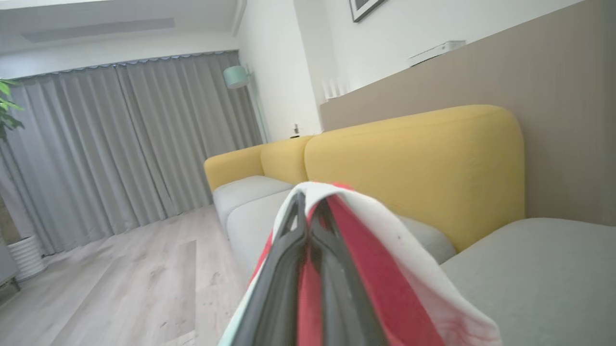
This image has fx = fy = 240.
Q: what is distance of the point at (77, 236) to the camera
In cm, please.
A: around 271.6 cm
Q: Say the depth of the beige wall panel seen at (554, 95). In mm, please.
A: around 651 mm
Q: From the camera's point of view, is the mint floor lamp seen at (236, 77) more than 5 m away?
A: no
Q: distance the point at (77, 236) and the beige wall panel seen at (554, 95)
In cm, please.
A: around 417.6 cm
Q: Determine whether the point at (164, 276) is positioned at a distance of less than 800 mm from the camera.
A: no
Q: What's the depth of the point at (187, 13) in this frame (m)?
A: around 2.636 m
